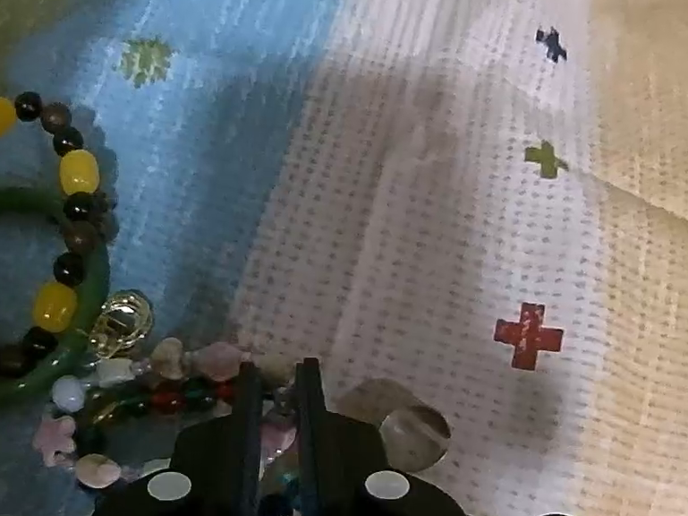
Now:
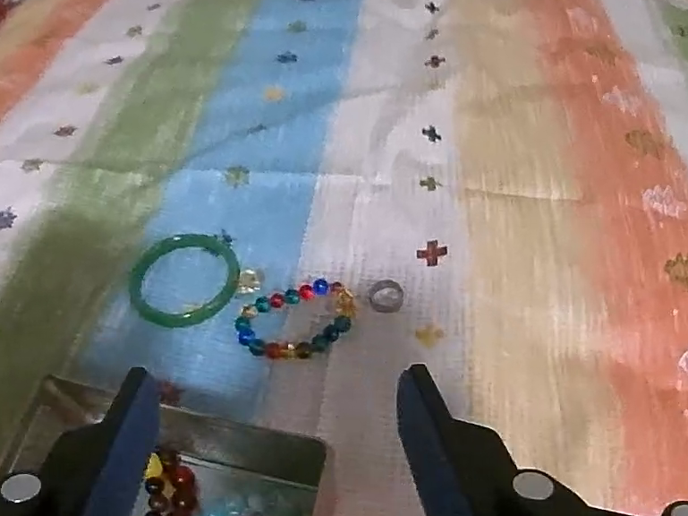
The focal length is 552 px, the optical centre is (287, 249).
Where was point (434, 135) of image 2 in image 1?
[555, 48]
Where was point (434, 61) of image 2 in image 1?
out of view
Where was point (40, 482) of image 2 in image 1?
on the gripper
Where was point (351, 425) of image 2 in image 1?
out of view
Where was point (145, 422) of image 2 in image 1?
on the gripper
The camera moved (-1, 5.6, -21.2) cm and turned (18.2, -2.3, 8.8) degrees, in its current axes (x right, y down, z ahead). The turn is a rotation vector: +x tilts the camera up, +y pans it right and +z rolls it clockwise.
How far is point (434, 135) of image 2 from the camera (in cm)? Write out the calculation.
Same point in image 1: (555, 48)
Lens distortion: too large to triangulate
Depth ≈ 41.3 cm
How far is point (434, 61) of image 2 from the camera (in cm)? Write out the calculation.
Same point in image 1: out of view, so can't triangulate
Depth ≈ 48.3 cm
